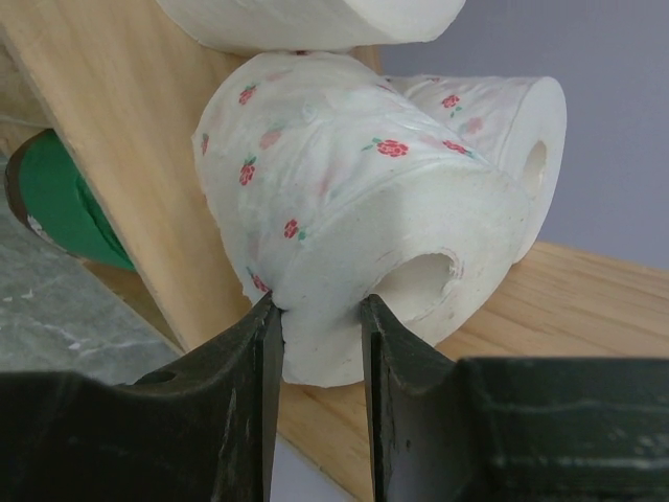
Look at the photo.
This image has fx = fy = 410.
Query: To drag the plain white roll at (243, 26) away from the green roll at (49, 198), should I pull it rightward in the picture?
Result: yes
Query: Which direction should a lid resting on the green roll at (49, 198) be shifted in the image to cover the plain white roll at (243, 26) instead, right or left?
Result: right
Query: Pulled directly away from the camera, would the plain white roll at (243, 26) lead the way ahead of the green roll at (49, 198)?
Result: no
Query: Printing this photo line by line beginning at the top, would the plain white roll at (243, 26) start printing later than the green roll at (49, 198)?
Result: no
Query: If the plain white roll at (243, 26) were picked up and set down right beside the green roll at (49, 198), would it have moved mostly toward the camera or away from the camera?
Result: away from the camera
